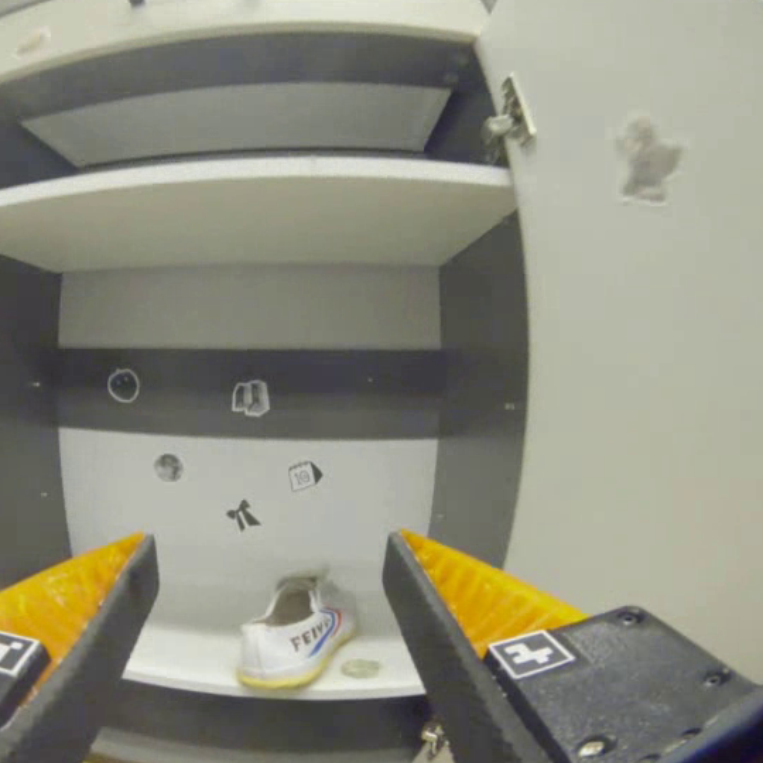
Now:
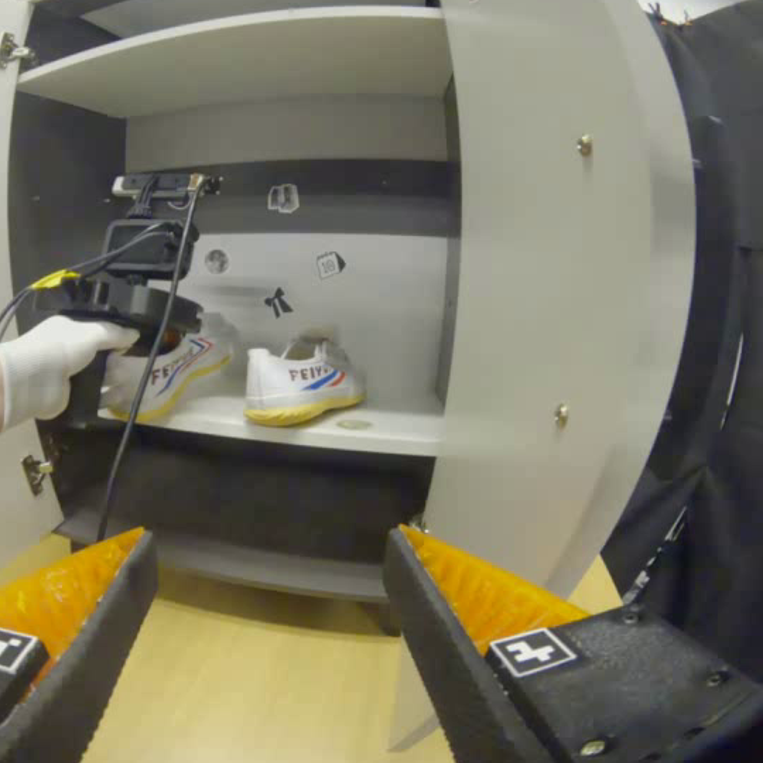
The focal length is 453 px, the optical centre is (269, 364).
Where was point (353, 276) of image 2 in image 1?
[330, 488]
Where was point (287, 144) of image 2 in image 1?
[259, 327]
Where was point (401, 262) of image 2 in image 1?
[385, 471]
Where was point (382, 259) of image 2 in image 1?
[363, 469]
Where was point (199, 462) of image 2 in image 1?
hidden
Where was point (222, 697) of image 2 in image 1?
out of view
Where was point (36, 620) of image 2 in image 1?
on the gripper
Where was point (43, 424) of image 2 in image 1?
out of view
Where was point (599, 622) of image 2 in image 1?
on the gripper
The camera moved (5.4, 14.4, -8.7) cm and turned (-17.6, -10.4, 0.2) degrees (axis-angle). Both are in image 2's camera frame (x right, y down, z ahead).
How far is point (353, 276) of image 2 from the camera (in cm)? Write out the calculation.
In image 1: (330, 488)
Lens distortion: too large to triangulate
Depth: about 60.8 cm
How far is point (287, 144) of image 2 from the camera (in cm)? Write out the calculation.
In image 1: (259, 327)
Lens distortion: too large to triangulate
Depth: about 56.6 cm
